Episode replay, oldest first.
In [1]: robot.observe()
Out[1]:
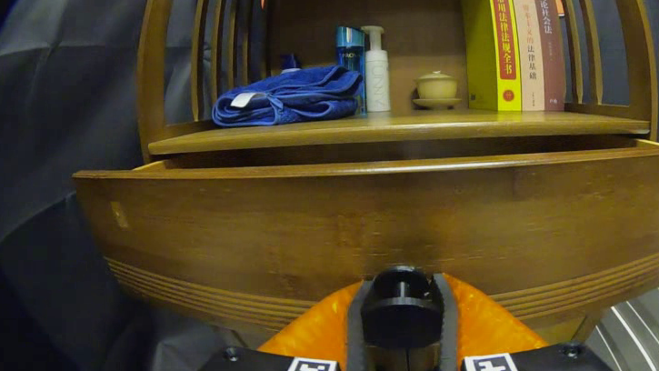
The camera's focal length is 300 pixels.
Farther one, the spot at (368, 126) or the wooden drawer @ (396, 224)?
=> The spot at (368, 126)
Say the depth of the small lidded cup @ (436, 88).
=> About 0.459m
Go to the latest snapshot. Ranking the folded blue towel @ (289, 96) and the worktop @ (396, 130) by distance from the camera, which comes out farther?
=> The folded blue towel
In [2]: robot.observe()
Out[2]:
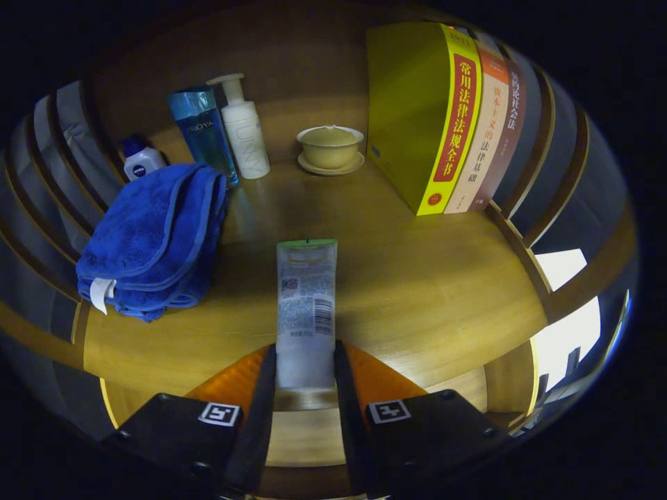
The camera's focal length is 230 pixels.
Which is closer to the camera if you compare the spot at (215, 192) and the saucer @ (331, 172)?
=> The spot at (215, 192)
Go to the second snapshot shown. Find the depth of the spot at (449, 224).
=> About 0.266m
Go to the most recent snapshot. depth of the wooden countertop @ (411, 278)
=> About 0.228m
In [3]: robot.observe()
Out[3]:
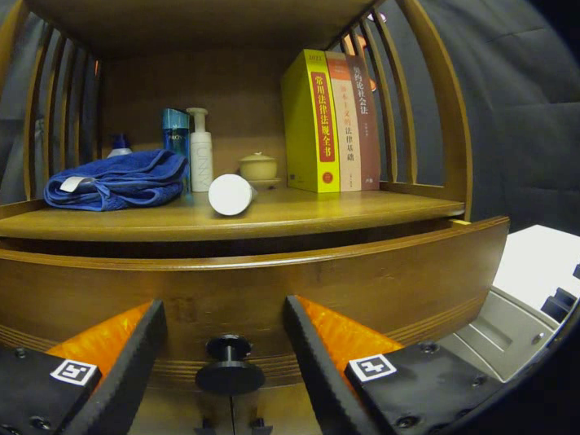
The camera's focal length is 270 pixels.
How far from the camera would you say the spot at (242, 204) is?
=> About 0.241m
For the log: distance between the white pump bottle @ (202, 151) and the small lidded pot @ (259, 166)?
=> About 0.119m
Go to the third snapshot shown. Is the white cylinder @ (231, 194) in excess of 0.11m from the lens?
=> Yes
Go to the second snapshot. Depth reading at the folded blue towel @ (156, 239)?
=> About 0.158m
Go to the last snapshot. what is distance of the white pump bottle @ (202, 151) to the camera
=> About 0.481m
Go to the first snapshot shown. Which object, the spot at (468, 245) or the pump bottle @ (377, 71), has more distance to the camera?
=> The pump bottle @ (377, 71)
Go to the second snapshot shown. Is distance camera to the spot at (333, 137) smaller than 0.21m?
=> No
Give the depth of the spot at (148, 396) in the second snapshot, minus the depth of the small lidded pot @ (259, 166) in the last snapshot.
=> -0.351m
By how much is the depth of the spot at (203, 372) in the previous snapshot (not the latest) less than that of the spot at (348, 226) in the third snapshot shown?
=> 0.080m
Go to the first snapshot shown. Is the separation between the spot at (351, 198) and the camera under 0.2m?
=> Yes
